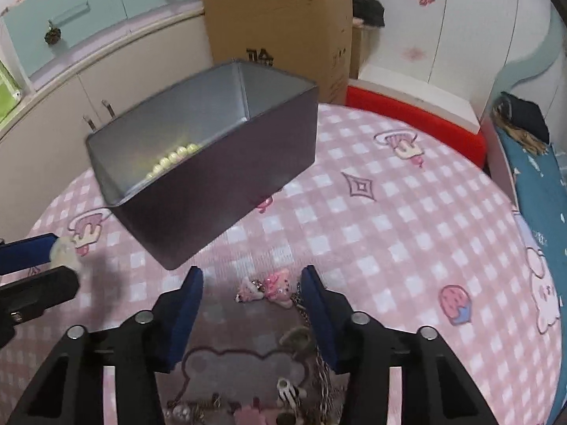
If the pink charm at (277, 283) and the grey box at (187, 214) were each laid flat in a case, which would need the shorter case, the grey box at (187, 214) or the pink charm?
The pink charm
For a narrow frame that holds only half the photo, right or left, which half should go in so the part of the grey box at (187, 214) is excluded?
Right
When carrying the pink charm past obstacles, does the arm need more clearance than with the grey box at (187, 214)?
No
